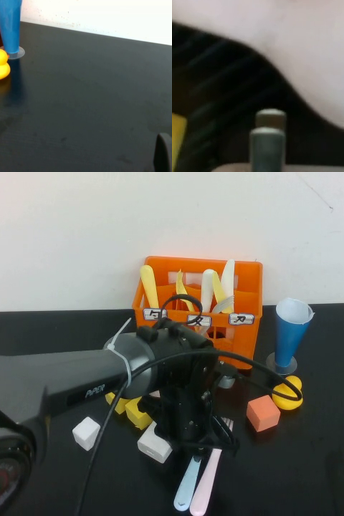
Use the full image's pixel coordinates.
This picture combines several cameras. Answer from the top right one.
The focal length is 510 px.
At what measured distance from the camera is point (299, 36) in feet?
0.35

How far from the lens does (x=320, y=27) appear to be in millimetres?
105

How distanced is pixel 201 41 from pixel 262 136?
30 mm

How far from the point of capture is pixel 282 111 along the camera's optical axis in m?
0.12

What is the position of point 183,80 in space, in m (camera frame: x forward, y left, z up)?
(0.121, 0.017, 0.001)

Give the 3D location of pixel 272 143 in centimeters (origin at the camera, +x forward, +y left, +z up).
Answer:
(10.1, -0.3, -1.2)

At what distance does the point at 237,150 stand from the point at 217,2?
3.6cm

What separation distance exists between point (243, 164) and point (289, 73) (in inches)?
0.99

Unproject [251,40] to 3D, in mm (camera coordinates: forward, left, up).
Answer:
(110, 1, 10)

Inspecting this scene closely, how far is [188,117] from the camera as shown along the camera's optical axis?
123 millimetres

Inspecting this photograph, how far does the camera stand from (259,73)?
119mm

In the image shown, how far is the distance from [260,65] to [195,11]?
0.02 metres

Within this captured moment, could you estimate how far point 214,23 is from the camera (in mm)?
112

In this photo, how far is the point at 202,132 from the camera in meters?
0.12

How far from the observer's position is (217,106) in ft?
0.40

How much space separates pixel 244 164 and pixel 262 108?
0.045 feet

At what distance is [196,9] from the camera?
0.11 meters
